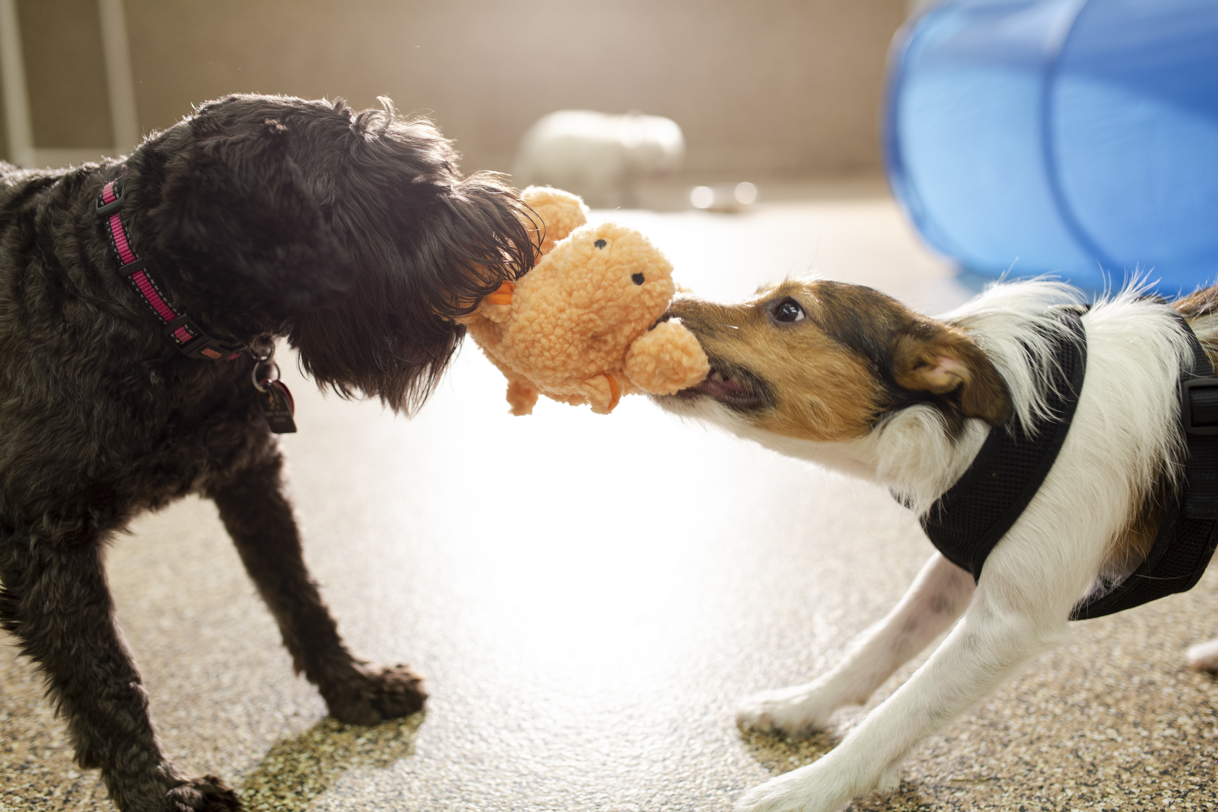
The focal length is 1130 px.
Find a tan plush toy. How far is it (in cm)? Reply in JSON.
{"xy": [587, 315], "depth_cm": 65.1}
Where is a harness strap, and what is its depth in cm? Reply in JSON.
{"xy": [1009, 465], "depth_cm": 64.4}
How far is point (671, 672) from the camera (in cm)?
83.2
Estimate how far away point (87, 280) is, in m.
0.635
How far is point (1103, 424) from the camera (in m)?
0.648
